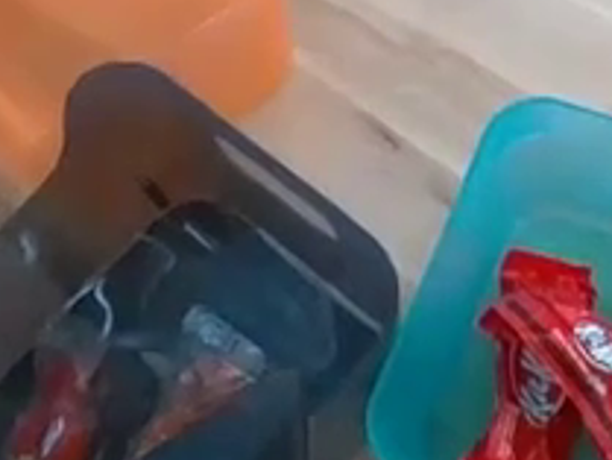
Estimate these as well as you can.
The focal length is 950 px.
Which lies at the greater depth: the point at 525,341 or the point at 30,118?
The point at 30,118
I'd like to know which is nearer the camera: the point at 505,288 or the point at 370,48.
The point at 505,288
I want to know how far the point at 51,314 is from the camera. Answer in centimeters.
37.6cm
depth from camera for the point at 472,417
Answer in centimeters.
32.2cm
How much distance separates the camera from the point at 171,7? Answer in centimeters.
42.8cm
